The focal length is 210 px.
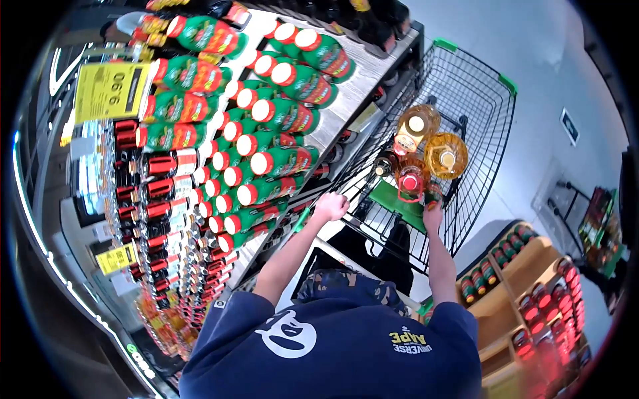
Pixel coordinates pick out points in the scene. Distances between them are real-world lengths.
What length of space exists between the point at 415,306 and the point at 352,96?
683 millimetres

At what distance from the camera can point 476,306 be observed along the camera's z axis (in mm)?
963

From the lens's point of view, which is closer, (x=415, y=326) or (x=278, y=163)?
(x=415, y=326)

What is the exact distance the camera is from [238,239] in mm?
629

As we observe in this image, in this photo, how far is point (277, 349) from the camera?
21.0 cm

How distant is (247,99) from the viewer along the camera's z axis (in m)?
0.43

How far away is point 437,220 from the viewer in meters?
0.65

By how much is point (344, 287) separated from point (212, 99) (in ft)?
2.14

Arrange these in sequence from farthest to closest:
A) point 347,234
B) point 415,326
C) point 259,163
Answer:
point 347,234 > point 259,163 > point 415,326

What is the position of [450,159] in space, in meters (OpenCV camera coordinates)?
(0.393, -0.124, 0.548)

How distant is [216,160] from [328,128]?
35.2 centimetres

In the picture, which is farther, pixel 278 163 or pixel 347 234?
pixel 347 234

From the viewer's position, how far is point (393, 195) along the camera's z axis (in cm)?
77.5

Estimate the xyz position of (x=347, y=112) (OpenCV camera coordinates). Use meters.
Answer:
(0.069, -0.263, 0.577)

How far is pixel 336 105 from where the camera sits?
0.59 m

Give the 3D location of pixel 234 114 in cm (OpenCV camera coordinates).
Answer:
(-26.1, -24.5, 51.7)

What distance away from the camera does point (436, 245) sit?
51.7 centimetres

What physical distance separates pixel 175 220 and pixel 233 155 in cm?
41.8

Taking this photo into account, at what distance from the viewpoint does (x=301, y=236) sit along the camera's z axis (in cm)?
51.9

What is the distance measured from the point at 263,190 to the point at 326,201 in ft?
0.64

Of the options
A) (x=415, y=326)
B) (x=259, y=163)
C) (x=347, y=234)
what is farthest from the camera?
(x=347, y=234)

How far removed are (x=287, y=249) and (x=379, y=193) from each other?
45.0cm
